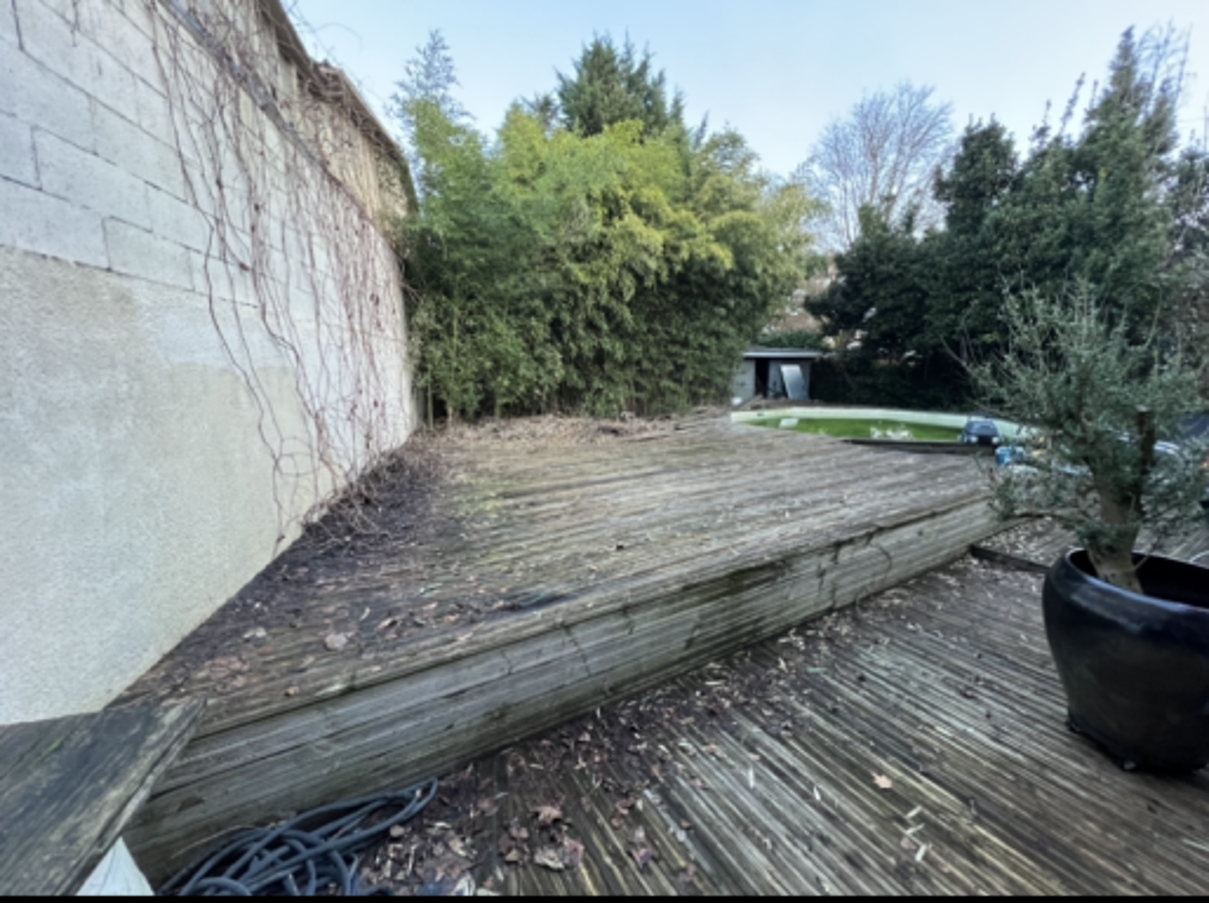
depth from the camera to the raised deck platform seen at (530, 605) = 218.0cm
